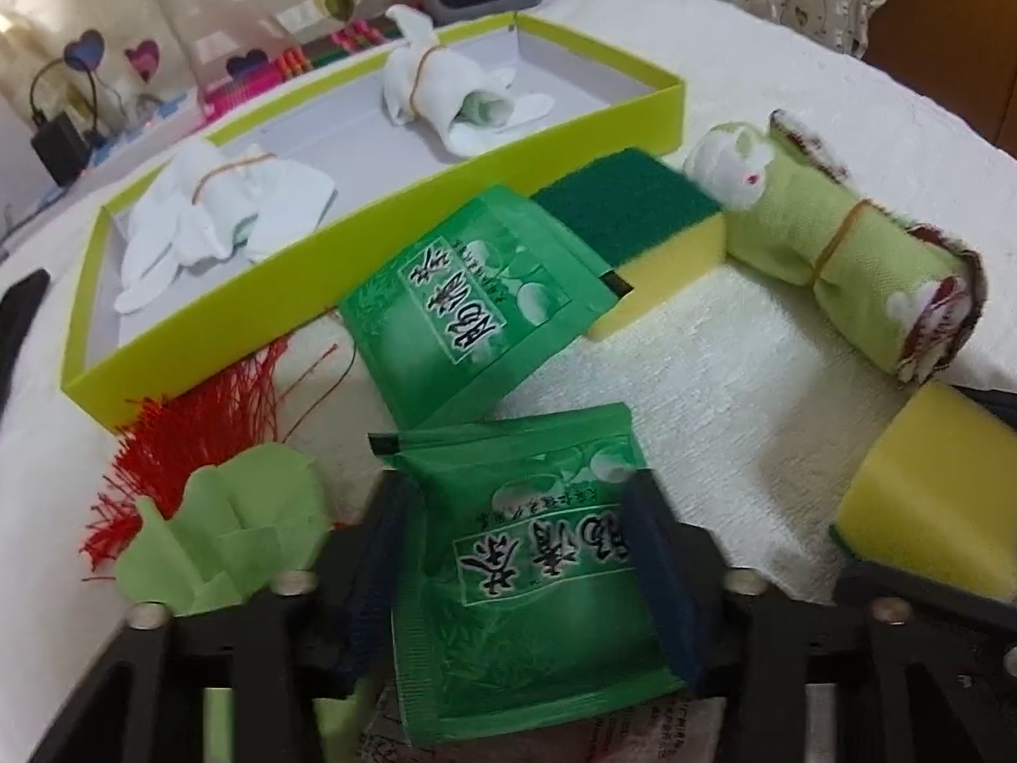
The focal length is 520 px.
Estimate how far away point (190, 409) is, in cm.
16.1
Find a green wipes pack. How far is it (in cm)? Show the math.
Location: (500, 286)
Endpoints: (378, 387), (566, 229)
Size in the image = sqrt((566 - 378)^2 + (387 - 229)^2) = 246 px
Real size: about 7.2 cm
Distance from the camera = focal length * real size / size in the image = 520 * 7.2 / 246 = 15.2 cm
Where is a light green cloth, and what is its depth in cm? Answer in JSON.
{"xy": [898, 286], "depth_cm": 11.1}
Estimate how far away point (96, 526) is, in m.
0.136
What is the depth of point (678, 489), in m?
0.126
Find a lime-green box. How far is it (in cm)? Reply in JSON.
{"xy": [338, 120], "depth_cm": 26.0}
